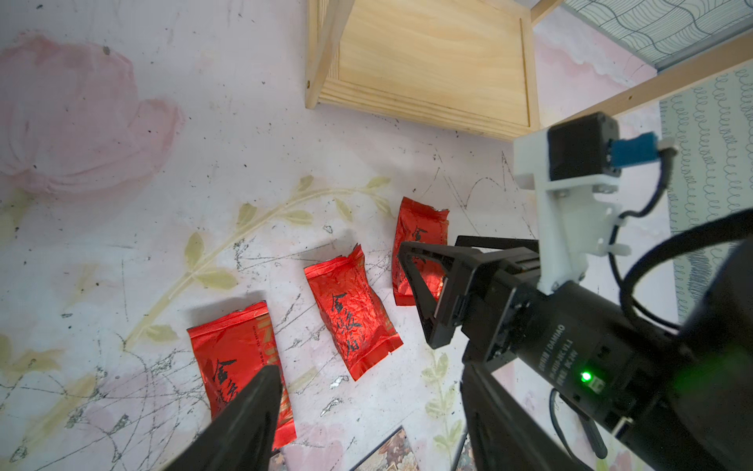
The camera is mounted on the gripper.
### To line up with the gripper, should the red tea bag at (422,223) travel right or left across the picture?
Left.

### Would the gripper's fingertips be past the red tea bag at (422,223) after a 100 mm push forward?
No.

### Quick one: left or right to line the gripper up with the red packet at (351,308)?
Left.

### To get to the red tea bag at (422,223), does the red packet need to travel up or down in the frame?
Up.

